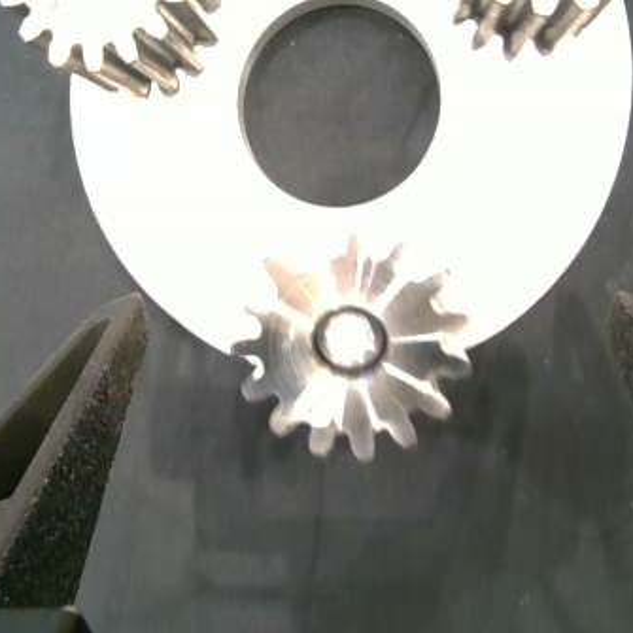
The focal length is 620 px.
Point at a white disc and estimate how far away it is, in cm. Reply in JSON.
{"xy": [494, 208], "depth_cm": 15.2}
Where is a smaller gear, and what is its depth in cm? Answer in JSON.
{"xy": [352, 352], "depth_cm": 11.5}
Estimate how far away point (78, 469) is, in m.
0.091
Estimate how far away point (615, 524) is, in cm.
16.8
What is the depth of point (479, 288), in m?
0.156
